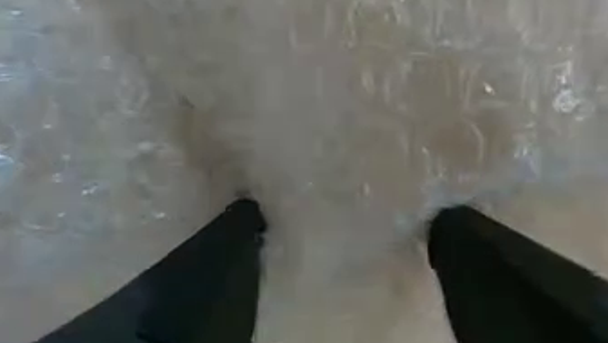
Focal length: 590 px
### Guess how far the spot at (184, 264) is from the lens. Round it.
By my estimate, the spot at (184, 264) is 8 cm from the camera.

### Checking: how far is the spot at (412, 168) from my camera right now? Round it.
The spot at (412, 168) appears at a camera distance of 10 cm.

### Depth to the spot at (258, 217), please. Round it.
Seen from the camera, the spot at (258, 217) lies at a depth of 10 cm.

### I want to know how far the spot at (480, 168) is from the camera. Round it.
The estimated depth of the spot at (480, 168) from the camera is 10 cm.

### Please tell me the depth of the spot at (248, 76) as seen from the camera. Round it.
Relative to the camera, the spot at (248, 76) sits at a depth of 9 cm.

